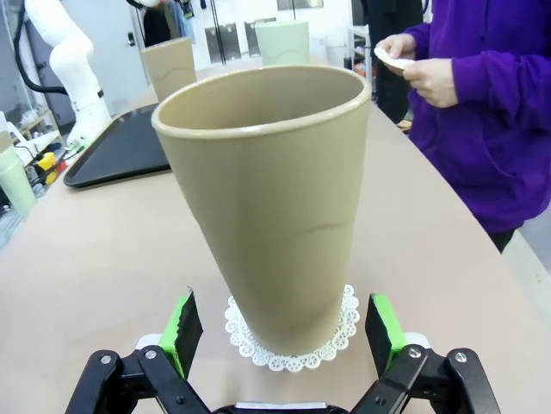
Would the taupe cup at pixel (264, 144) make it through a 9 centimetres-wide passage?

yep

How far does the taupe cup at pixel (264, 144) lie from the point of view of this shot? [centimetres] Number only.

8.5

